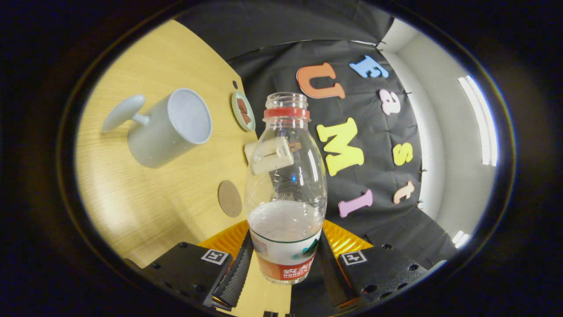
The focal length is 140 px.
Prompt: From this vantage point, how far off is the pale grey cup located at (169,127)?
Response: 0.078m

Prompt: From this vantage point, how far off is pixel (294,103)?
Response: 0.092m

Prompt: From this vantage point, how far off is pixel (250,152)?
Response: 0.469m

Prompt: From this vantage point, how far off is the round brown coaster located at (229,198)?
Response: 0.325m

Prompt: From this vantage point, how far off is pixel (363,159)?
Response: 0.879m

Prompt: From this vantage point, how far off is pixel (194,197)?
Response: 0.211m

